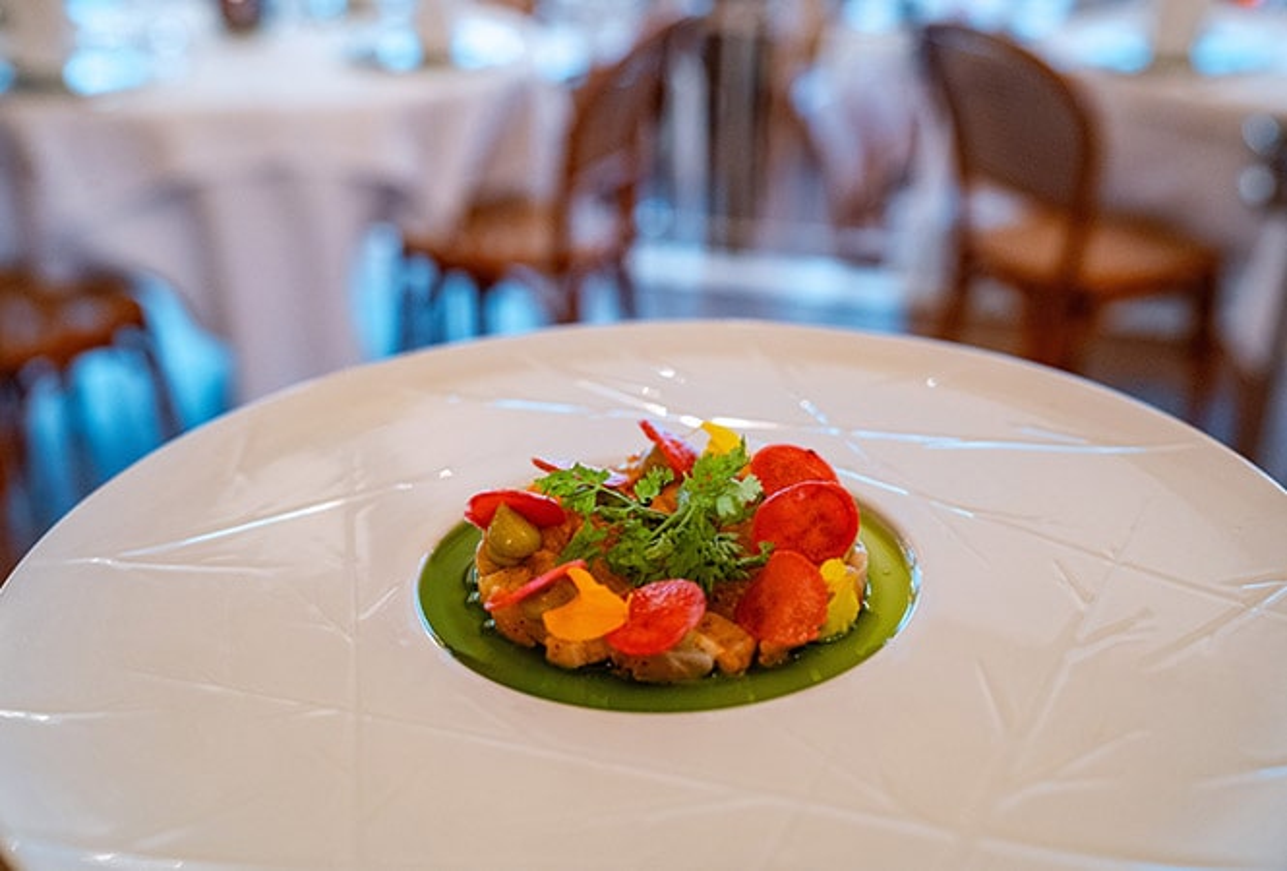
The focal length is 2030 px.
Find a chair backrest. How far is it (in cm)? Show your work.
Position in the image: (620, 119)
Edge pixels: (564, 223), (668, 20)
Span in the image = sqrt((668 - 564)^2 + (223 - 20)^2) = 228 px
Physical span: about 40.1 cm
Depth = focal length * physical span / span in the image = 2030 * 40.1 / 228 = 357.0 cm
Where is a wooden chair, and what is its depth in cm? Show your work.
Position in the image: (1055, 206)
Edge pixels: (931, 24), (1195, 415)
Span in the image = sqrt((1195 - 931)^2 + (415 - 24)^2) = 472 px
Physical span: about 81.8 cm
Depth = focal length * physical span / span in the image = 2030 * 81.8 / 472 = 351.8 cm
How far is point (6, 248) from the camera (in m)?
3.290
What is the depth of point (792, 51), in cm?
497.6
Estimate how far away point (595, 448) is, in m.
1.921
